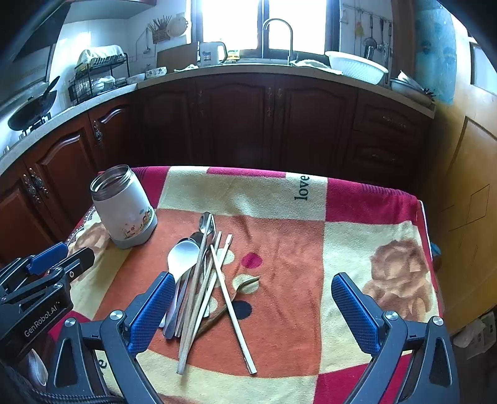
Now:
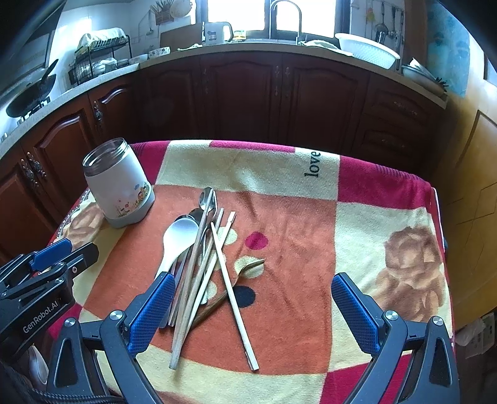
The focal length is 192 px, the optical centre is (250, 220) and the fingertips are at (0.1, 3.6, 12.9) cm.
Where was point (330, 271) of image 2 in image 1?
[319, 285]
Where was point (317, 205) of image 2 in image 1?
[306, 226]
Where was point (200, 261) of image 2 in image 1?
[202, 279]
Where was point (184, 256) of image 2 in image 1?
[187, 275]
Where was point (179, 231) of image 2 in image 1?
[181, 253]
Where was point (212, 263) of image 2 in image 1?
[212, 281]
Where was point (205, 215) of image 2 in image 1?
[205, 238]
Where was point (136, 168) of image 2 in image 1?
[140, 194]
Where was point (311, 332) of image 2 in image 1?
[302, 340]
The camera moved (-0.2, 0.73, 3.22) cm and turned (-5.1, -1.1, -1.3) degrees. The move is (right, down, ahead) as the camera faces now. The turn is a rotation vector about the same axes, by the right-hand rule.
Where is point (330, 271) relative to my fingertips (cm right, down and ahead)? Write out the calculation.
Same point in image 1: (319, 285)
Lens distortion: too large to triangulate
Estimated depth ~ 23.2 cm
Right of the camera ~ 10.7 cm
Down from the camera ~ 6.7 cm
Offset = (right, down, depth) - fingertips = (10.7, 6.7, 23.2) - (0.1, 3.6, 12.9) = (10.6, 3.1, 10.3) cm
Is that point where the fingertips would close? no
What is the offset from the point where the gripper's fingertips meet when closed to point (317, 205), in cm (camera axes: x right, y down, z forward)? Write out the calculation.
Same point in image 1: (306, 226)
Lens distortion: small
Without the rotation = (306, 226) rotated by (5.1, 1.1, 1.3) degrees = (310, 210)
Shift in x = 310 - 317 = -7 px, too small to triangulate
Estimated depth ~ 29.9 cm
Right of the camera ~ 11.0 cm
Down from the camera ~ -2.4 cm
Offset = (right, down, depth) - fingertips = (11.0, -2.4, 29.9) - (0.1, 3.6, 12.9) = (10.9, -6.0, 17.0) cm
Is that point where the fingertips would close? no
